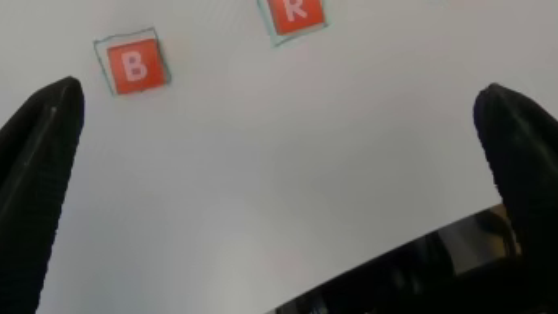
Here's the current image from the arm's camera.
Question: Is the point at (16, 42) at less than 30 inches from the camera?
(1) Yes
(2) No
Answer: (1) Yes

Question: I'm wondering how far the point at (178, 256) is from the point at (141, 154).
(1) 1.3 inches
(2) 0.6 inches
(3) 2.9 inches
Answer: (3) 2.9 inches

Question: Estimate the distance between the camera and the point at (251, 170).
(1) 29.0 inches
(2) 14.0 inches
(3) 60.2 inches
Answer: (2) 14.0 inches

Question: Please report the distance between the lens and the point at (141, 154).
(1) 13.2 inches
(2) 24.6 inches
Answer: (1) 13.2 inches

